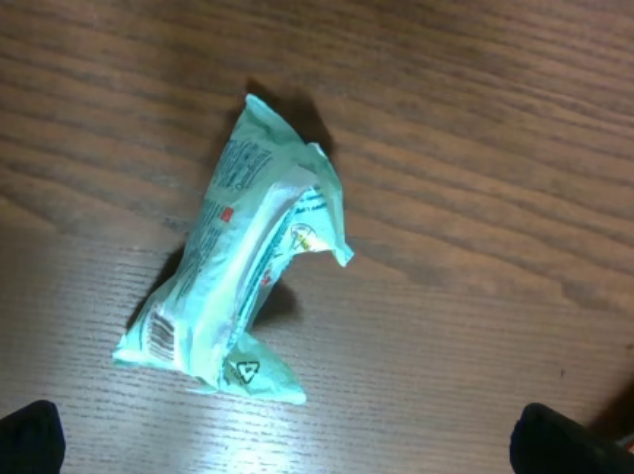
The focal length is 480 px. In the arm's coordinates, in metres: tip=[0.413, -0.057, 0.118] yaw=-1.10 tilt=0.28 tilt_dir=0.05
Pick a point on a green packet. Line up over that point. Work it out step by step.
Green packet: at (269, 219)
Going straight down, the gripper lands at: (256, 311)
Offset right in the image ≈ 0.005 m
Offset up in the image ≈ 0.034 m
Image right, in the arm's axes = (cos(yaw), sin(yaw)) = (cos(-1.10), sin(-1.10)) = (0.454, -0.891)
Image up, in the arm's axes = (-sin(yaw), cos(yaw)) = (0.891, 0.454)
Move = offset right × image right + offset up × image up = 0.005 × (0.454, -0.891) + 0.034 × (0.891, 0.454) = (0.033, 0.011) m
New position = tip + move = (0.413, -0.057) + (0.033, 0.011) = (0.446, -0.046) m
Length of the move = √(0.033² + 0.011²) = 0.035 m
Already lined up (within 0.02 m)? 0.035 ≥ 0.02, so no
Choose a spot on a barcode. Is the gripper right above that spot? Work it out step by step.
Barcode: at (161, 328)
Going straight down, the gripper lands at: (256, 311)
Offset right in the image ≈ -0.036 m
Offset up in the image ≈ -0.009 m
Image right, in the arm's axes = (cos(yaw), sin(yaw)) = (cos(-1.10), sin(-1.10)) = (0.454, -0.891)
Image up, in the arm's axes = (-sin(yaw), cos(yaw)) = (0.891, 0.454)
Move = offset right × image right + offset up × image up = -0.036 × (0.454, -0.891) + (-0.009) × (0.891, 0.454) = (-0.024, 0.028) m
New position = tip + move = (0.413, -0.057) + (-0.024, 0.028) = (0.389, -0.029) m
Length of the move = √((-0.024)² + 0.028²) = 0.037 m
Lined up (within 0.02 m)? 0.037 ≥ 0.02, so no
